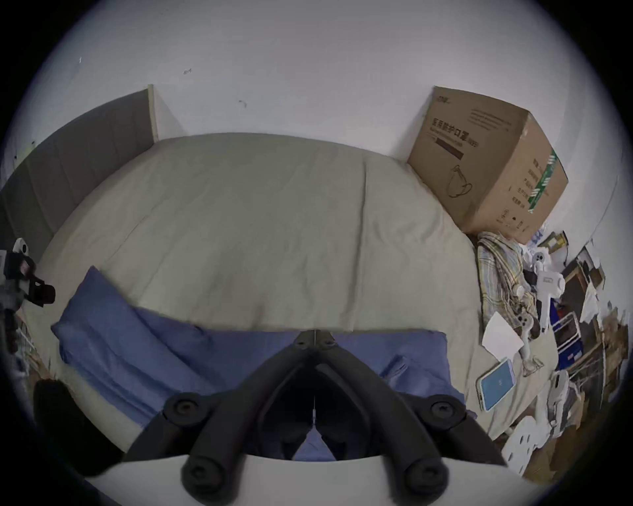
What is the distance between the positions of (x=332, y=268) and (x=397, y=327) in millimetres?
143

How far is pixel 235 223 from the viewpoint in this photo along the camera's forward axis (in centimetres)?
34.1

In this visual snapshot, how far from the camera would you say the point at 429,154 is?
0.709 m

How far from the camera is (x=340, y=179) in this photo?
54.2 centimetres

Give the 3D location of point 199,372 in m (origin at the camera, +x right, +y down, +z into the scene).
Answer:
(-0.135, 0.138, 0.160)

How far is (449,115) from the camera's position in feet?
1.732

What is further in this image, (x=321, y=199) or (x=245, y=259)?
(x=321, y=199)

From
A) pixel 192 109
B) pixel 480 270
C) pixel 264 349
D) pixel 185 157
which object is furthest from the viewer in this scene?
pixel 192 109

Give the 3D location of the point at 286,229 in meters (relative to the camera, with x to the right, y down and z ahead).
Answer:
(-0.059, -0.046, 0.353)

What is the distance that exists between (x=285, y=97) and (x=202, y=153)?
47.0 cm

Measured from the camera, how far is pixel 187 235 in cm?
29.9

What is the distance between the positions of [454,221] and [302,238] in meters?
0.571

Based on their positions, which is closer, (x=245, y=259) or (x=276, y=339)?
(x=276, y=339)

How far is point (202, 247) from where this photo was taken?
0.946 feet

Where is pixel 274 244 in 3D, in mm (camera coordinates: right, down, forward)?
(-74, -15, 322)

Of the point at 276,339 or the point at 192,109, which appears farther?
the point at 192,109

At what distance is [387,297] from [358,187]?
1.166 feet

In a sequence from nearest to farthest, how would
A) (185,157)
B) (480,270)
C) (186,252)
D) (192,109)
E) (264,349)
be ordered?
(264,349)
(186,252)
(480,270)
(185,157)
(192,109)

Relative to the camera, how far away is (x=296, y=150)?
0.664 metres

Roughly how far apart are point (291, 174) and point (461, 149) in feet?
2.126

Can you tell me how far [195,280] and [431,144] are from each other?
1.019 metres

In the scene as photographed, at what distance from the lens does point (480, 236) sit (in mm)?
475

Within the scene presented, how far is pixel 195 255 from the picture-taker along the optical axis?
0.275 metres
